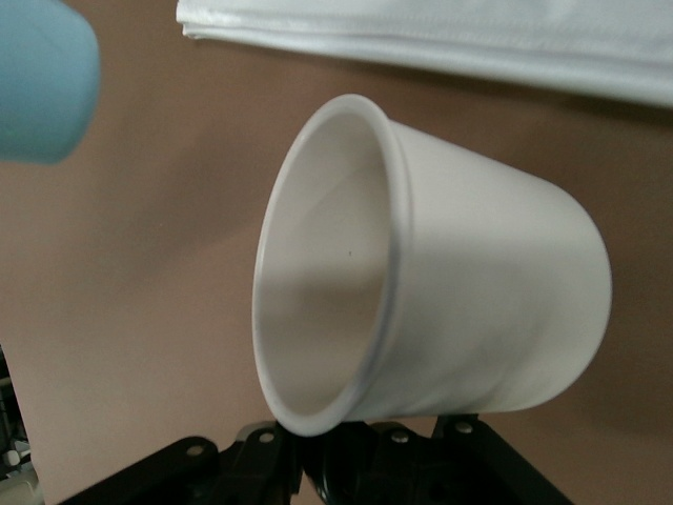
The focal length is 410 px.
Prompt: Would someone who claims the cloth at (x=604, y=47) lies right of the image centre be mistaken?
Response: No.

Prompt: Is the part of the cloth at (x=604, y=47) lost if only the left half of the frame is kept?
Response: Yes.

